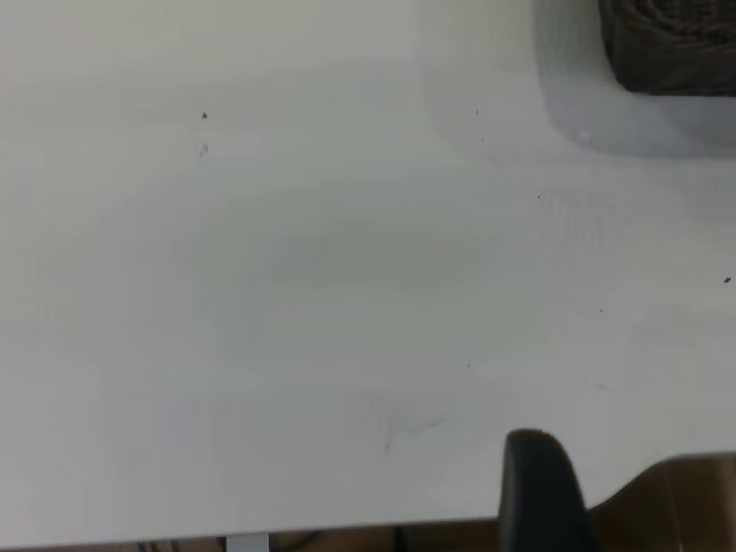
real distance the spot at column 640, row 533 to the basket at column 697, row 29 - 36 inches
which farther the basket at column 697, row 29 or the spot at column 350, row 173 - The spot at column 350, row 173
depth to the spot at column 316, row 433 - 16 inches
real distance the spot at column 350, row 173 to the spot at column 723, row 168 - 8 inches
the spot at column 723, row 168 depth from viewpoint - 18 inches
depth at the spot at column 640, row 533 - 44 inches
